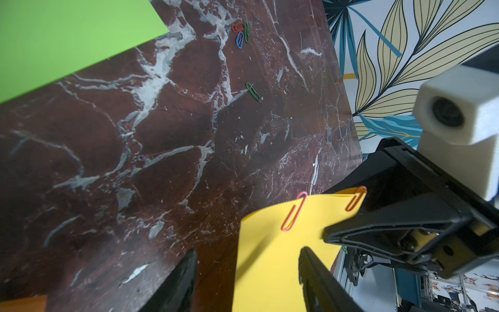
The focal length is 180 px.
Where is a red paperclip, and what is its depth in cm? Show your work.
Pixel: (364, 190)
Edge pixels: (345, 210), (365, 186)
Span in pixels = sqrt((365 - 345)**2 + (210 - 186)**2) = 31 px
True span ~ 2.3 cm
Depth = focal length * true span / span in pixels = 180 * 2.3 / 31 = 13.4 cm
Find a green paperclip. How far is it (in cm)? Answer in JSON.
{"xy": [257, 96], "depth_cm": 23.7}
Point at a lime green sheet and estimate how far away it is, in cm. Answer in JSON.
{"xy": [58, 36], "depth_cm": 10.6}
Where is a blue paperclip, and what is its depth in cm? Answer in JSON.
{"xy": [238, 40], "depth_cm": 22.2}
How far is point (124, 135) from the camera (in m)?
0.12
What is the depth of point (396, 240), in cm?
14.3
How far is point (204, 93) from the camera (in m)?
0.18
